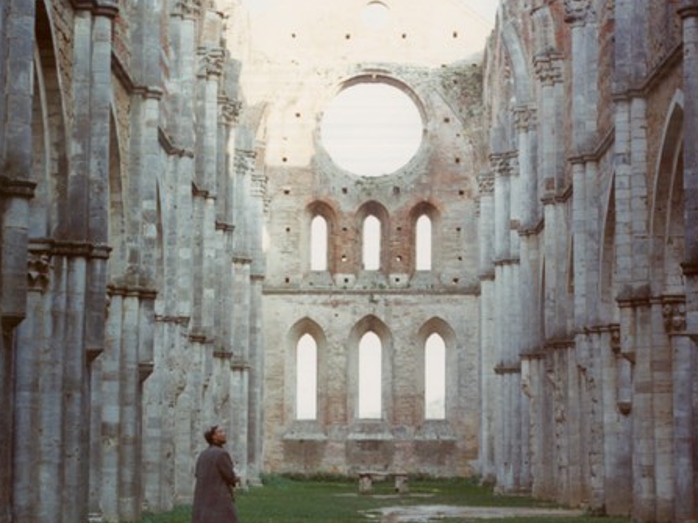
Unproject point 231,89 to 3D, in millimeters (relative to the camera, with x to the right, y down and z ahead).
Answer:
(-2997, -4396, 39911)

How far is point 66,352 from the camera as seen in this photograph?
19228mm

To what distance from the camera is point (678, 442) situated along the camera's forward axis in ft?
72.3

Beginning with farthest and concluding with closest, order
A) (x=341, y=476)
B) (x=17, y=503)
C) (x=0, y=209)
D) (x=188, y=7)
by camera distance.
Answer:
(x=341, y=476) > (x=188, y=7) > (x=17, y=503) > (x=0, y=209)

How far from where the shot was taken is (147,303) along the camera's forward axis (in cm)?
2473

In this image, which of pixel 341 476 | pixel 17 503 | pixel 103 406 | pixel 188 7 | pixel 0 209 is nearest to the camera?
pixel 0 209

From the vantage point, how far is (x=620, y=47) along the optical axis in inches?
983

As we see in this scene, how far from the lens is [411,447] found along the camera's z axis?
1984 inches

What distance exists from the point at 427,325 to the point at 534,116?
13690 mm

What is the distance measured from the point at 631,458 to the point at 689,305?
7.16 m

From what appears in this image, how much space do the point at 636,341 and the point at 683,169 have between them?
3.00m

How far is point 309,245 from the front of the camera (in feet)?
170

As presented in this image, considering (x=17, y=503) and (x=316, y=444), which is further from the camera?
(x=316, y=444)

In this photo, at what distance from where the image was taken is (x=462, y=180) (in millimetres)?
51530

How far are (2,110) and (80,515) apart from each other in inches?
263

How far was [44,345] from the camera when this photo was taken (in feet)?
61.6

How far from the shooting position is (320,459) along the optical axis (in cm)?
5048

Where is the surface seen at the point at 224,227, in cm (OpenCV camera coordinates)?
(-306, -84, 3813)

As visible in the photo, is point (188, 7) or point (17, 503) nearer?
point (17, 503)

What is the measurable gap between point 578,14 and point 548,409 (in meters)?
10.2

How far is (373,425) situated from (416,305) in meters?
4.19

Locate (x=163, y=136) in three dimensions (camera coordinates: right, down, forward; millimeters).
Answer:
(-3403, -2287, 28567)

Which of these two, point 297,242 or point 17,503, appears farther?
point 297,242
